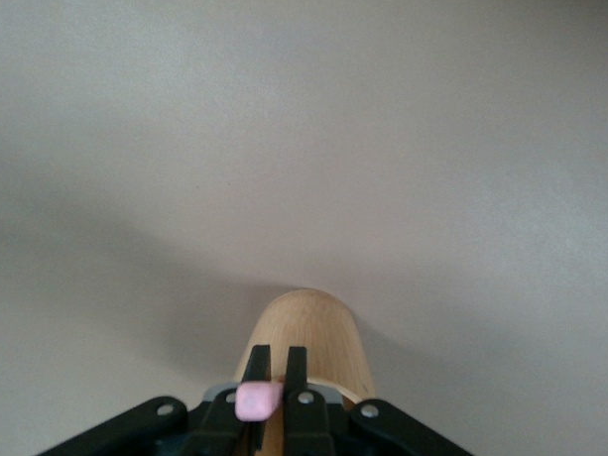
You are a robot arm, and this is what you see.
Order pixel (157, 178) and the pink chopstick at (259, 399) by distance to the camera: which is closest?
pink chopstick at (259, 399)

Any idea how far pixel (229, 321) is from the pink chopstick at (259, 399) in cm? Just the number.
19.0

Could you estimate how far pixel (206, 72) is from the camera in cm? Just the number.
26.6

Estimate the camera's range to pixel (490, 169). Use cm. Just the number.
27.0

